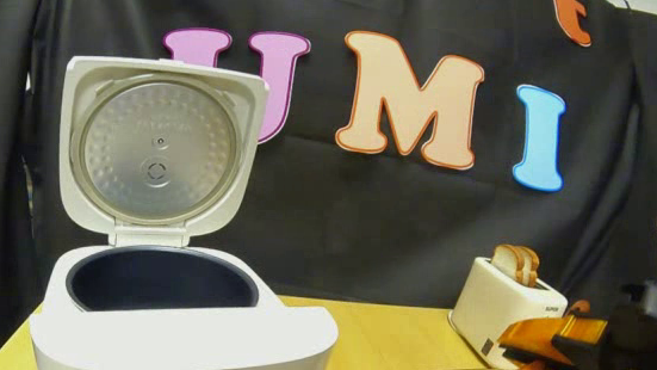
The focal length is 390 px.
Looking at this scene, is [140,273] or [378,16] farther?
[378,16]

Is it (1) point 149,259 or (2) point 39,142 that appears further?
(2) point 39,142

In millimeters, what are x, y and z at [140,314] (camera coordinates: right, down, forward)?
(-114, 89, 200)

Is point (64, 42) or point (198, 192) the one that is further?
point (64, 42)

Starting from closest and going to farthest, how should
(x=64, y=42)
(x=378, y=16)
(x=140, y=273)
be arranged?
(x=140, y=273) → (x=64, y=42) → (x=378, y=16)

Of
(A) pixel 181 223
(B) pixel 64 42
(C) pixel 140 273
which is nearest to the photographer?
(C) pixel 140 273

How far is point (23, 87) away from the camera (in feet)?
1.844

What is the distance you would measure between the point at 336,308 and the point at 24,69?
2.677 ft

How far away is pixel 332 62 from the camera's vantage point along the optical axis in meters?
0.738

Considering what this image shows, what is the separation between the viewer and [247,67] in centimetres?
72.4

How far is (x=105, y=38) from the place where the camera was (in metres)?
0.649

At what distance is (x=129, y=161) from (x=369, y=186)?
506 millimetres

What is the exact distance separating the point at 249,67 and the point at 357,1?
0.947ft

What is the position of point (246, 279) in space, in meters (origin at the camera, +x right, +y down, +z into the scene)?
(-0.083, 0.110, 0.372)

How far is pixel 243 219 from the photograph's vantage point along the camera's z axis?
0.754 metres

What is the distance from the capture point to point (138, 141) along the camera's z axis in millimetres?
374

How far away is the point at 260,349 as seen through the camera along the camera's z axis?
8.03 inches

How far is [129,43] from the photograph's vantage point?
67.3cm

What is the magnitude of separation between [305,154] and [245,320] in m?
0.553

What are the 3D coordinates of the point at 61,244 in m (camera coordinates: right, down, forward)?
(-0.539, 0.120, 0.629)

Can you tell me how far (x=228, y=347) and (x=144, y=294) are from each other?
0.235 m

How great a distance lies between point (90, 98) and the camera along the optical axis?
0.330 m

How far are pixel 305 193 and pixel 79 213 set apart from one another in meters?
0.469
